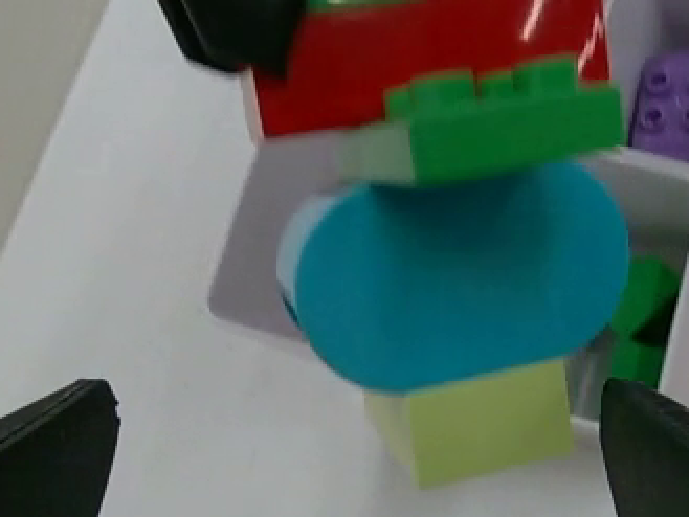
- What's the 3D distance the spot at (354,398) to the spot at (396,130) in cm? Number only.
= 29.7
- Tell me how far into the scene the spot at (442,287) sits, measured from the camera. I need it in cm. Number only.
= 14.3
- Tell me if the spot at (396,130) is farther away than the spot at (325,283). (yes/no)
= No
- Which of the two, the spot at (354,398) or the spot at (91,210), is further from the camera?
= spot at (91,210)
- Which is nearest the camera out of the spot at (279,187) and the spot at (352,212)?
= spot at (352,212)
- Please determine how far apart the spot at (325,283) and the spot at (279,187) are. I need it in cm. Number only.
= 17.5
